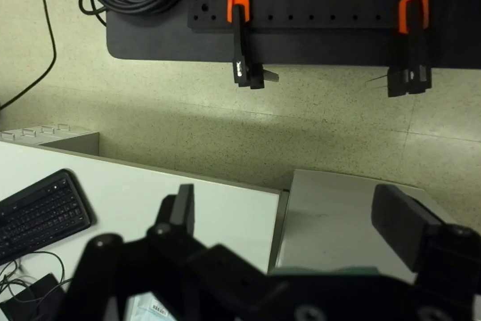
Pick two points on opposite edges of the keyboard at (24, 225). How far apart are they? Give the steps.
True size ≈ 15.8 cm
Edges: (11, 196), (36, 249)
Apparent size = √((36 - 11)² + (249 - 196)²) = 59 px
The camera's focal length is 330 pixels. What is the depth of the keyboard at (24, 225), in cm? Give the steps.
Distance from the camera = focal length · true size / apparent size = 330 · 15.8 / 59 = 88.4 cm
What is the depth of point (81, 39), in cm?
158.8
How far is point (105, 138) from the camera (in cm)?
167.4
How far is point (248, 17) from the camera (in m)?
0.426
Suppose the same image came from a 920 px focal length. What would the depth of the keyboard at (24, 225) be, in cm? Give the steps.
Distance from the camera = focal length · true size / apparent size = 920 · 15.8 / 59 = 246.4 cm
